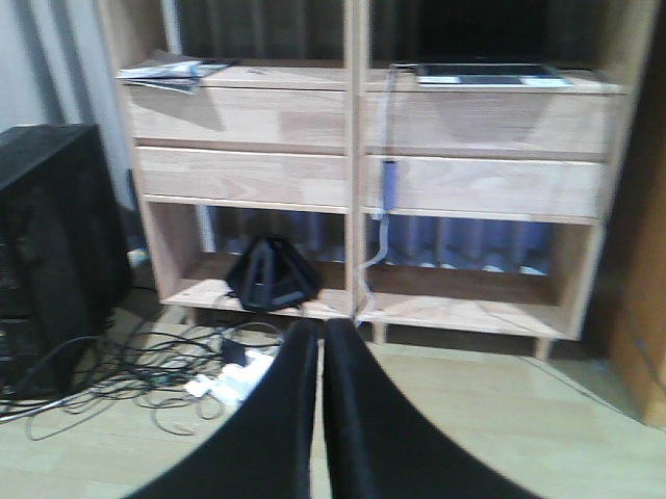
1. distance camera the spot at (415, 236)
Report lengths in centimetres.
163.3
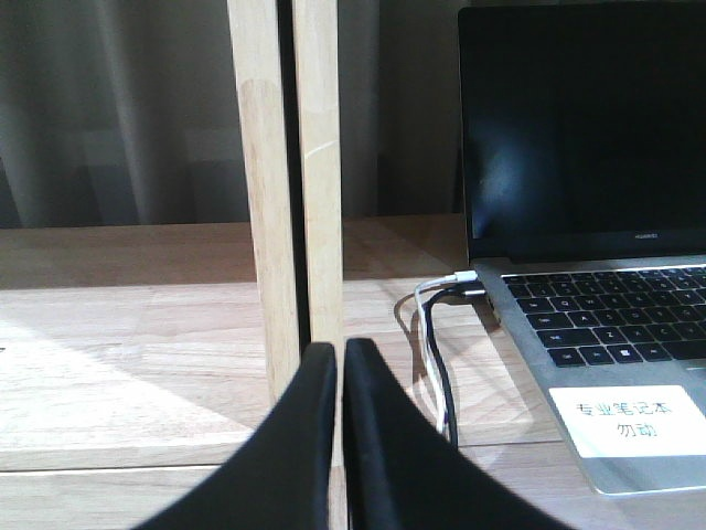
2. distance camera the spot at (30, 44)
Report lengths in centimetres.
57.6
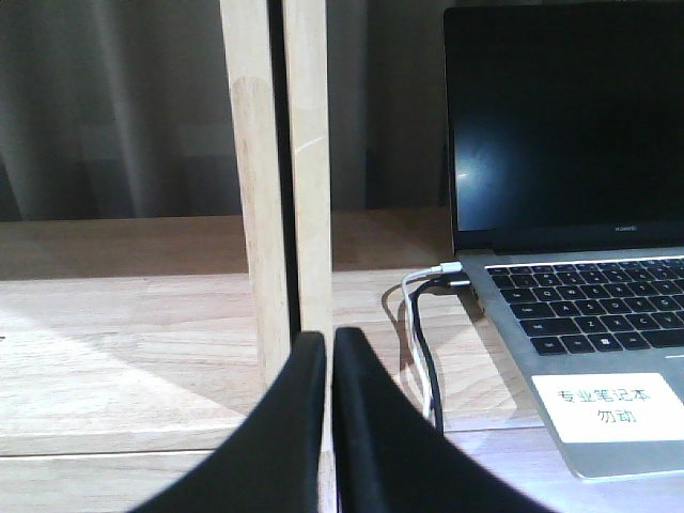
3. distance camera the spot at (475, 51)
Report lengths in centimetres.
46.5
